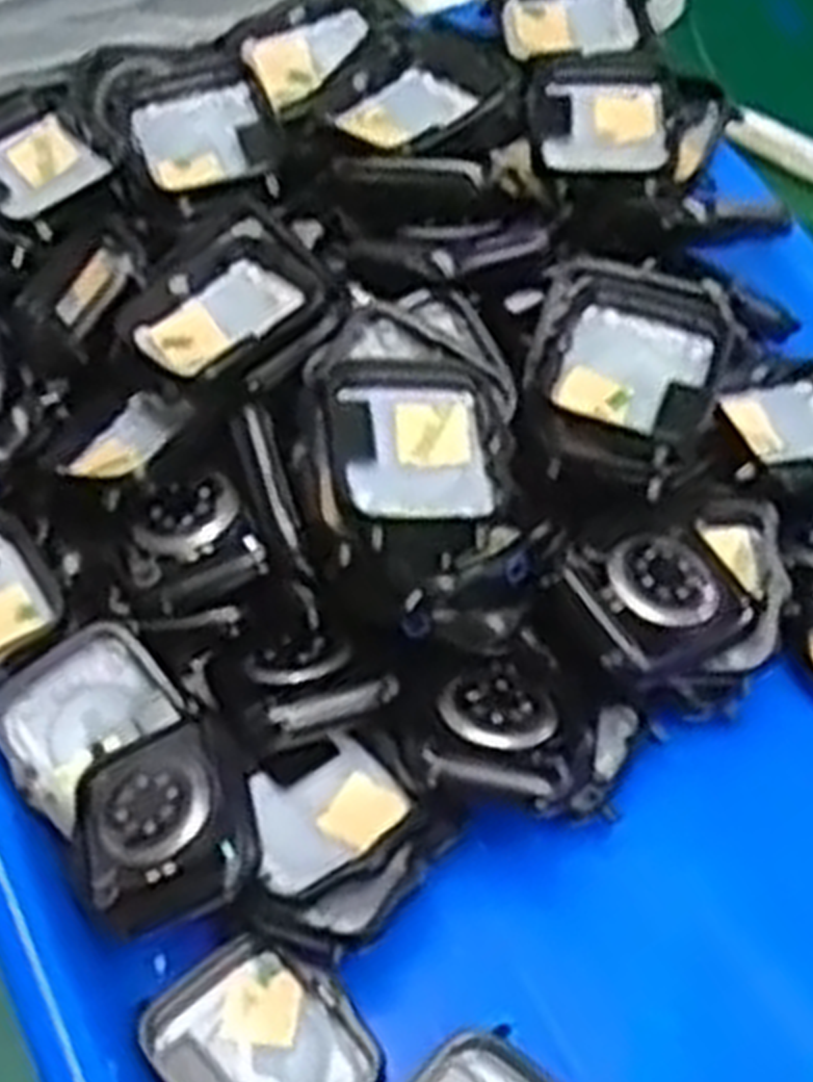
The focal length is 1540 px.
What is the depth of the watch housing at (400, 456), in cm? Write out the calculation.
Edge pixels: (417, 361), (417, 577)
True size ≈ 4.7 cm
Size in the image = 577 − 361 = 216 px
Depth = focal length × true size / size in the image = 1540 × 4.7 / 216 = 33.5 cm
